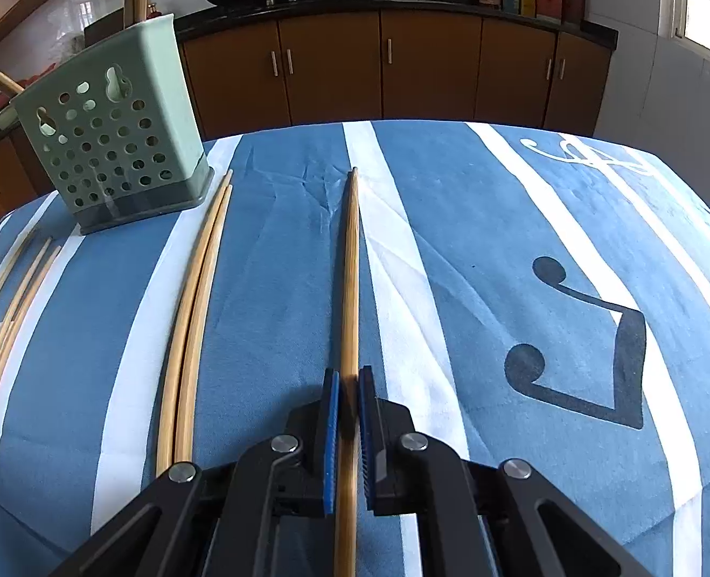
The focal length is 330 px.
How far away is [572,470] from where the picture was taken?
98 millimetres

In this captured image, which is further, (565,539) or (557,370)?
(557,370)

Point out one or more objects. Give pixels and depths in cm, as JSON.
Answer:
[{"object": "green holder", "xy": [113, 129], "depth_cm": 16.0}]

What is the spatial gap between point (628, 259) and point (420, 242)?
15.7 cm

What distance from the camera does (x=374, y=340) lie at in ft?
0.472

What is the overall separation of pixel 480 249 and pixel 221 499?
0.570ft

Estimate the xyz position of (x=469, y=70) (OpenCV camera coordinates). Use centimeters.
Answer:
(47.5, -89.9, 110.1)

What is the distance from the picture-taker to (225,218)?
20.8cm

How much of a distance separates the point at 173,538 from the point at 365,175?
238mm

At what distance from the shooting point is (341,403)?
0.389 ft

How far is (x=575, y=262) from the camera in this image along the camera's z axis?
0.173m

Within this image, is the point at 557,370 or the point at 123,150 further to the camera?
the point at 123,150

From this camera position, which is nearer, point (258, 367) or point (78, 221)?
point (258, 367)

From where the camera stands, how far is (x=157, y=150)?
0.183 meters

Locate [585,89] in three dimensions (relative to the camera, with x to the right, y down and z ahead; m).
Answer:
(1.126, -0.973, 1.107)

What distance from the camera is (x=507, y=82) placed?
112.9 cm

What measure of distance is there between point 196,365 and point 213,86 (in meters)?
1.338

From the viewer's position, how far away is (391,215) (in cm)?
20.3
